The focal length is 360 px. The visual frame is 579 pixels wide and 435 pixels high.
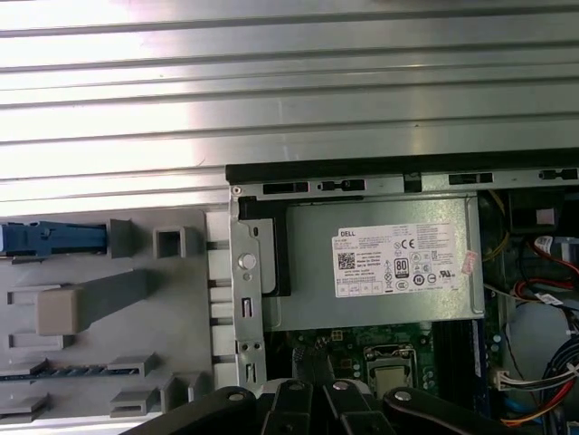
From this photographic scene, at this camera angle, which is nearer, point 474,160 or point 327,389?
point 327,389

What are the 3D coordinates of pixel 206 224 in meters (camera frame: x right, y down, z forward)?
(-0.087, 0.003, 0.376)

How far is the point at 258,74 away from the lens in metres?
0.38

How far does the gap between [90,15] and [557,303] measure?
20.78 inches

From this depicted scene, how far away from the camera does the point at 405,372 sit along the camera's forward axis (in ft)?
1.16

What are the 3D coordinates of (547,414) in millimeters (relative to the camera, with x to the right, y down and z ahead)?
(231, 172, 317)

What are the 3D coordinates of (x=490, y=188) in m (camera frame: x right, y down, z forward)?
(0.121, -0.020, 0.214)

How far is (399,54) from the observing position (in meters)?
0.39

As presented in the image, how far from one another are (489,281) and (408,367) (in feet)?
0.40

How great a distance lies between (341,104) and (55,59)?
311 millimetres

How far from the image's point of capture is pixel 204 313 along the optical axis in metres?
0.37

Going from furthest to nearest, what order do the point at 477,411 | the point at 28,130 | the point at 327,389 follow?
1. the point at 28,130
2. the point at 477,411
3. the point at 327,389

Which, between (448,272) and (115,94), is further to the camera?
(115,94)

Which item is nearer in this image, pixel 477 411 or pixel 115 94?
pixel 477 411

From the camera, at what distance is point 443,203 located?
221 mm

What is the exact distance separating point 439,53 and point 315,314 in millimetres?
326

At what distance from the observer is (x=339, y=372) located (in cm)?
35.2

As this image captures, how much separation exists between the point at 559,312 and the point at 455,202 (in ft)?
0.83

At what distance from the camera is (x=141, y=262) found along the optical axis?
0.37 metres

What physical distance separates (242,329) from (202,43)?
31.6cm

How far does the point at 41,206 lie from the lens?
1.230 ft

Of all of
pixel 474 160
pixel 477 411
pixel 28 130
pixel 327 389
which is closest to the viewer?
pixel 327 389

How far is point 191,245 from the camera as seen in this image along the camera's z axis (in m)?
0.35
